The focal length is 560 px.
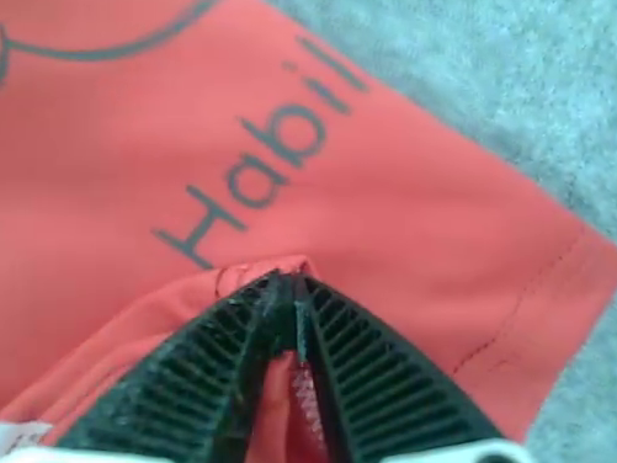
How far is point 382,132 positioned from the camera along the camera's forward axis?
13.8 cm

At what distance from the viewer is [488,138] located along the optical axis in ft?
0.475

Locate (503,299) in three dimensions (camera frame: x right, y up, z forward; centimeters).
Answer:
(5.1, -1.8, 14.6)

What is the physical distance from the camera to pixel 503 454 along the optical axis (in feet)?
0.257

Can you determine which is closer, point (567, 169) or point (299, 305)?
point (299, 305)

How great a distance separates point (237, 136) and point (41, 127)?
4.6 centimetres

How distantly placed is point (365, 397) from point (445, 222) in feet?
0.207

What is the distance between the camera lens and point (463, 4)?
0.137 meters

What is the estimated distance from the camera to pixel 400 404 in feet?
0.295

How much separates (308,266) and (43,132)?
0.235 feet

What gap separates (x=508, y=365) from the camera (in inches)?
5.85

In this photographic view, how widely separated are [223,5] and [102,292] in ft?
0.251

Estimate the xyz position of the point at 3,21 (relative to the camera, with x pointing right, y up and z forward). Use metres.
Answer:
(-0.071, 0.049, 0.131)

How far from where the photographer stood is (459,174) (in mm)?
141

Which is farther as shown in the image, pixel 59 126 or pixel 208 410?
pixel 59 126

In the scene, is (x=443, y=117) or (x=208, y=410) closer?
(x=208, y=410)

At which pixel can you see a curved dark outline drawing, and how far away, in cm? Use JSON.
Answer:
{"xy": [111, 53], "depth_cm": 13.2}

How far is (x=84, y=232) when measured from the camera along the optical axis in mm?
140

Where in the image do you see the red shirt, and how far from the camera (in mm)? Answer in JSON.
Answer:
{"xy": [430, 206], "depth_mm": 142}
